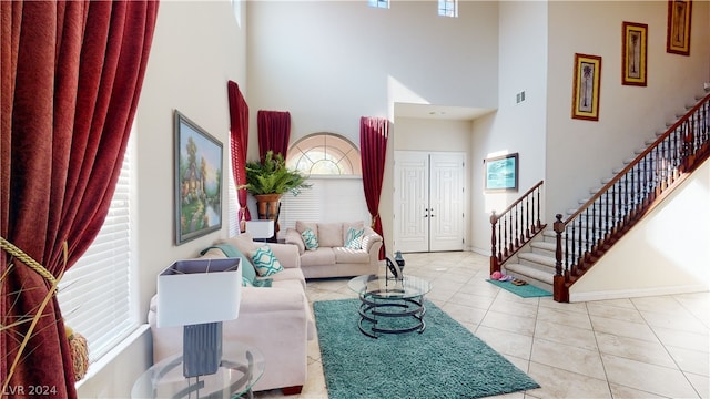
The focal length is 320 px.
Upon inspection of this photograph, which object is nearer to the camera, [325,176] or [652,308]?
[652,308]

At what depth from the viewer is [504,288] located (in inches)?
167

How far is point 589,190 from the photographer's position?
5.03 m

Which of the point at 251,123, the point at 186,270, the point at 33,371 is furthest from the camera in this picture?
the point at 251,123

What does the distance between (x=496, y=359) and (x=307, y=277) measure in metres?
2.79

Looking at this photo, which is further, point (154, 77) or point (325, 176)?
point (325, 176)

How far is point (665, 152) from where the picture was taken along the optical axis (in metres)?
4.60

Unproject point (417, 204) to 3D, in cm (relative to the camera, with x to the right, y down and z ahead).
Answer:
(136, 11, 684)

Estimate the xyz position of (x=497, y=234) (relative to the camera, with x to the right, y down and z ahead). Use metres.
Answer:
(2.70, 0.66, 5.99)

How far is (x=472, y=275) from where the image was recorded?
4.95m

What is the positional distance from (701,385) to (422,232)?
486cm

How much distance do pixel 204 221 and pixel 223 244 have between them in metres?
0.30

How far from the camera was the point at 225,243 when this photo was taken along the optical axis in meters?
3.16

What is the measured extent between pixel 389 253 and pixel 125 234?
4.54 meters

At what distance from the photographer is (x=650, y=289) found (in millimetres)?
3877

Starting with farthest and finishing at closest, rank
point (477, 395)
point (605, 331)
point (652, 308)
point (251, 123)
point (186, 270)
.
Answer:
1. point (251, 123)
2. point (652, 308)
3. point (605, 331)
4. point (477, 395)
5. point (186, 270)

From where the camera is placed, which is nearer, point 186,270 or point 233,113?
point 186,270

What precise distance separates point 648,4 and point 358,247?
20.0 feet

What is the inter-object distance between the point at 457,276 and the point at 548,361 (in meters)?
2.51

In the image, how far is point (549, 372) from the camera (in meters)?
2.24

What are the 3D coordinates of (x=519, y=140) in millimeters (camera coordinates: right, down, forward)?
(2839, -1023, 5449)

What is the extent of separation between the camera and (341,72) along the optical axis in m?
5.56

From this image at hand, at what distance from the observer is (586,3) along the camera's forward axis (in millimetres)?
4961
